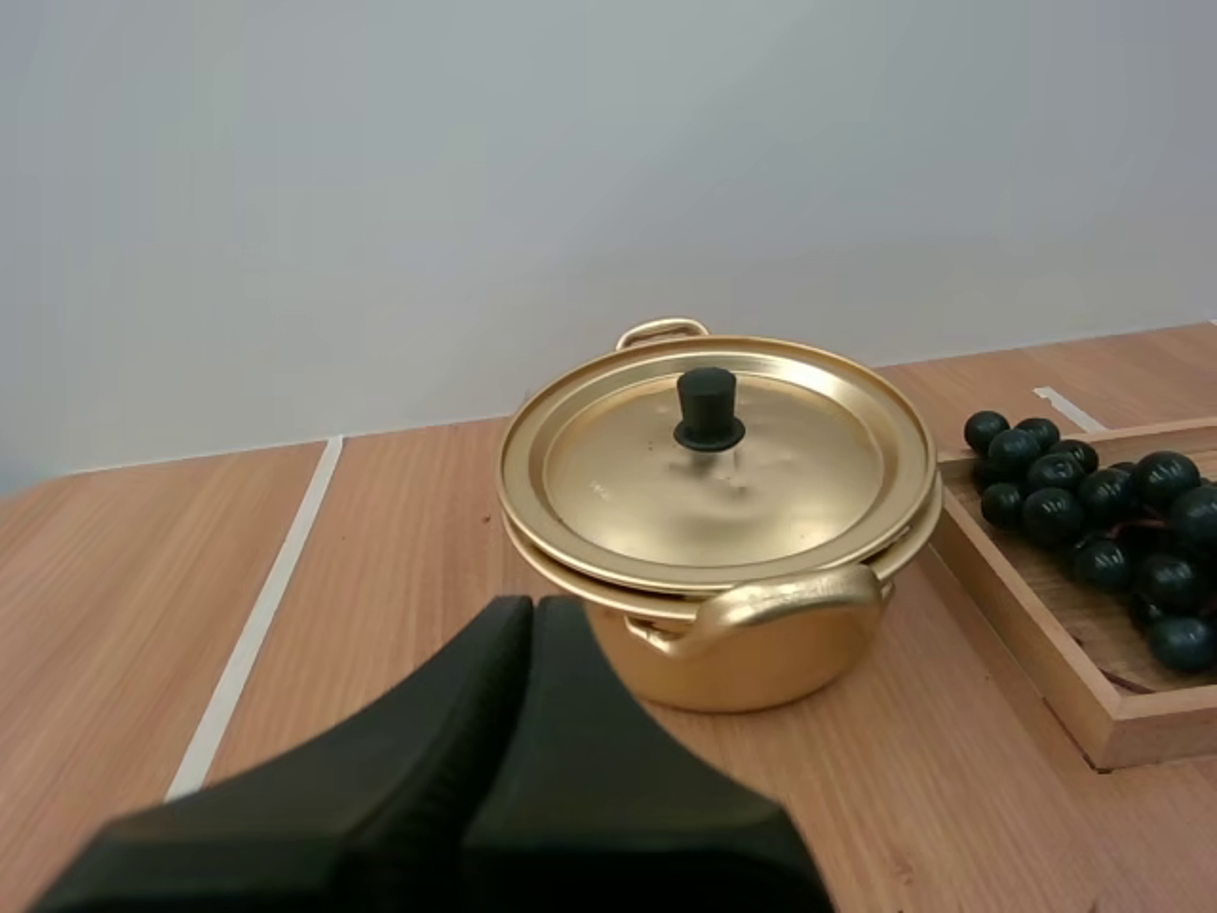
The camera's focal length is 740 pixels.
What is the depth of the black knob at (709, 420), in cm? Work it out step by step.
Actual size ≈ 3.2 cm
Opposite edges: (709, 368), (709, 451)
Size in pixels = 451 - 368 = 83 px
Distance = focal length * actual size / size in pixels = 740 * 3.2 / 83 = 28.5 cm
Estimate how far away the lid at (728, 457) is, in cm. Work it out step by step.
Actual size ≈ 16.7 cm
Opposite edges: (503, 500), (921, 421)
Size in pixels = sqrt((921 - 503)^2 + (500 - 421)^2) = 425 px
Distance = focal length * actual size / size in pixels = 740 * 16.7 / 425 = 29.1 cm
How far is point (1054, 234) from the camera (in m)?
0.472
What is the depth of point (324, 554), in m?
0.381
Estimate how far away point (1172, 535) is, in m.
0.257
